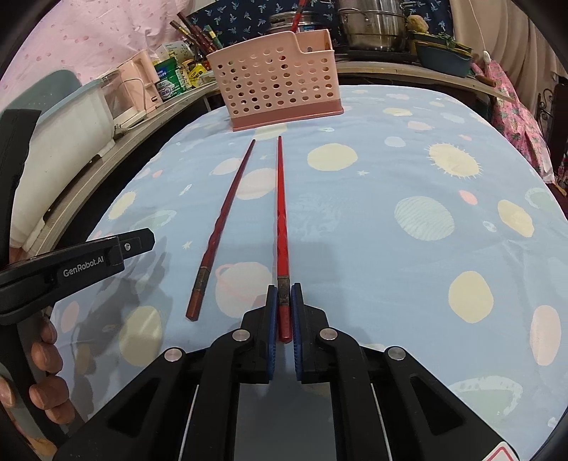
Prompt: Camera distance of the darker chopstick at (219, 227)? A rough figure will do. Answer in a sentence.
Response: Measured from the camera, the darker chopstick at (219, 227) is 18 cm away.

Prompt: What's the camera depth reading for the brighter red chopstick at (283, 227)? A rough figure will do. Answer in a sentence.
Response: Seen from the camera, the brighter red chopstick at (283, 227) lies at a depth of 16 cm.

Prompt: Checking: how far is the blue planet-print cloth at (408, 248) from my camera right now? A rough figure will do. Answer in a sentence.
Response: The scene depth at the blue planet-print cloth at (408, 248) is 13 cm.

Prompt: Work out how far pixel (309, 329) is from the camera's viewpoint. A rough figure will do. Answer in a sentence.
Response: Seen from the camera, pixel (309, 329) lies at a depth of 8 cm.

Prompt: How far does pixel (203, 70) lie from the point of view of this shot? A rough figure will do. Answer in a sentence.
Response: From the lens, pixel (203, 70) is about 77 cm away.

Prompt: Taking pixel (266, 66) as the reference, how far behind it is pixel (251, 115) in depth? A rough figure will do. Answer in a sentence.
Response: From the camera, pixel (251, 115) is more distant than pixel (266, 66) by 7 cm.

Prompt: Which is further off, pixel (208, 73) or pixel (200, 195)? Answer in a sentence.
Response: Of pixel (208, 73) and pixel (200, 195), the camera is farther from pixel (208, 73).

